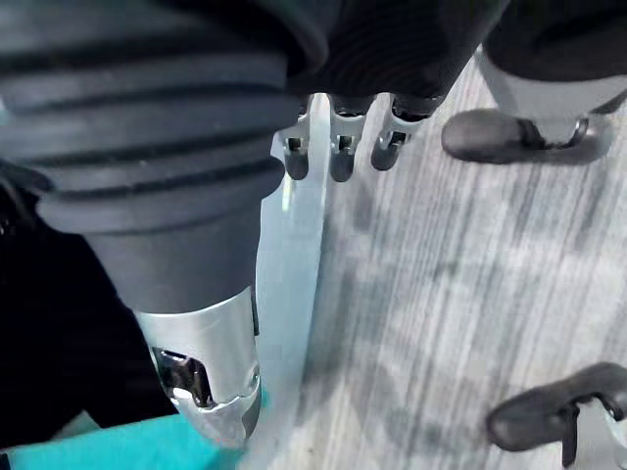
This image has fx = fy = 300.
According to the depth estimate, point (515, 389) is 39.1 centimetres from the camera.
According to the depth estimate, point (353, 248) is 46.8 centimetres from the camera.
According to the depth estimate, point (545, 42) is 9.1 centimetres from the camera.
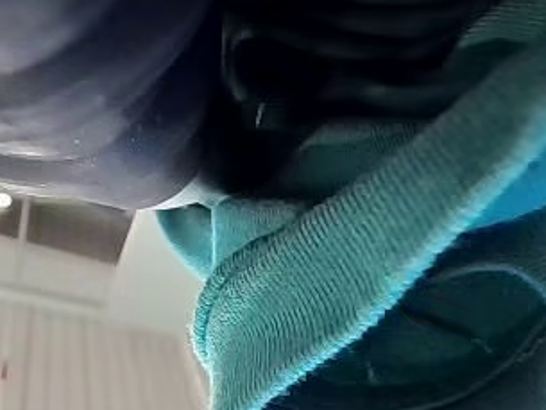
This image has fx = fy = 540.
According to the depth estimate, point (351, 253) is 6.3 centimetres from the camera.
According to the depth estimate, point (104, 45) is 5.4 centimetres from the camera.
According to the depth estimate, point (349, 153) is 7.5 centimetres from the camera.
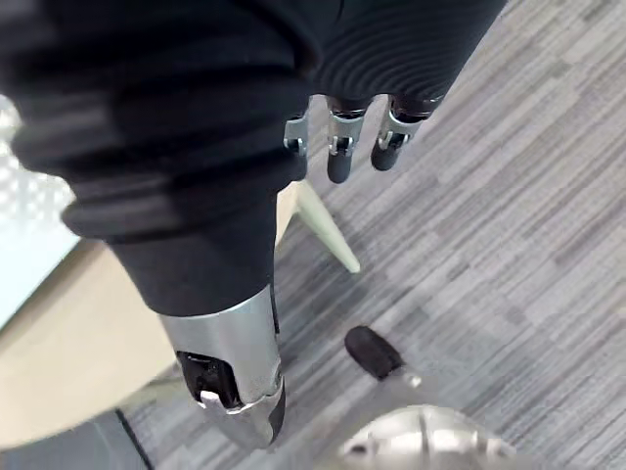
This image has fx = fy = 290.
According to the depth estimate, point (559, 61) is 60.9 centimetres from the camera.
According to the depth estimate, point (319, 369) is 55.8 centimetres from the camera.
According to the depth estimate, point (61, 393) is 20.0 centimetres from the camera.
